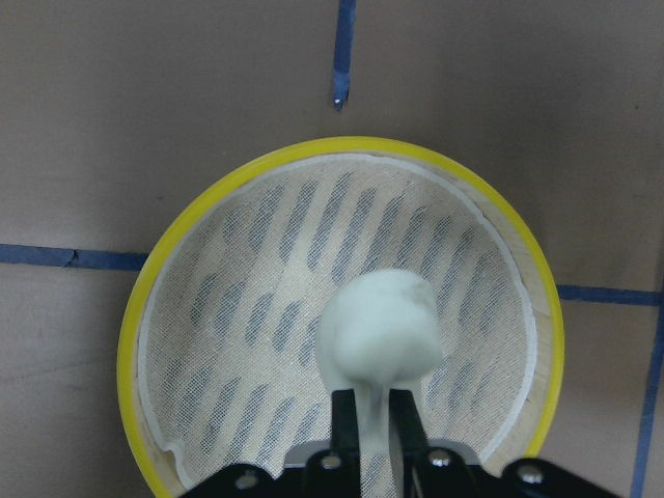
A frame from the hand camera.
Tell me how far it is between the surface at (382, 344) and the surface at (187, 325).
121 mm.

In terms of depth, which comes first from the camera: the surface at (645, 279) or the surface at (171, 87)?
The surface at (171, 87).

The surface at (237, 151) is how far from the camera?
263 mm.

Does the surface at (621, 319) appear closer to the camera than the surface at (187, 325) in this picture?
Nope.

